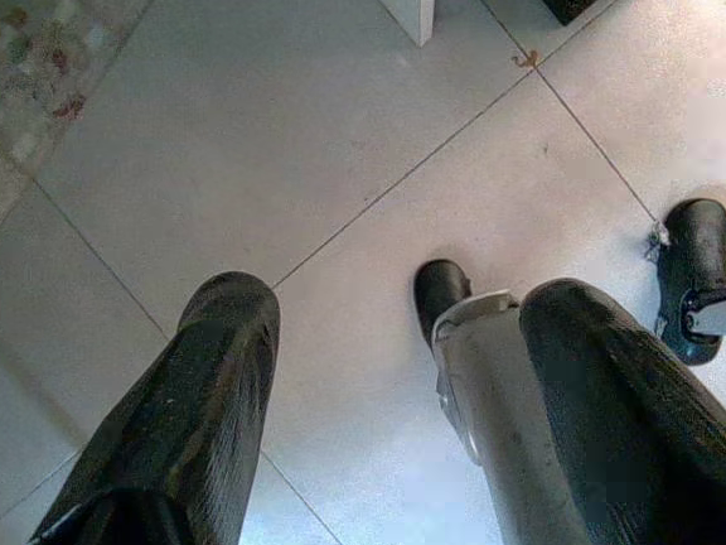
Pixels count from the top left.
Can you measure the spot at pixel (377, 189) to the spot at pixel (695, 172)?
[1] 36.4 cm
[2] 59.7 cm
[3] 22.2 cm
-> [1]
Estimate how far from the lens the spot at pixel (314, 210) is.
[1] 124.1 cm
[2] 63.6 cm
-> [2]
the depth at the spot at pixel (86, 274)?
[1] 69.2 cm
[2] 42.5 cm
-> [1]
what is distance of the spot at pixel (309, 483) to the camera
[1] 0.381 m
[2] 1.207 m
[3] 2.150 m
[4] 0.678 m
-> [4]
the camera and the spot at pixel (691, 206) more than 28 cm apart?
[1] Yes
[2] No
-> [1]
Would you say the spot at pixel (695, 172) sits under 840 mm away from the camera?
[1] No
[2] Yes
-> [2]
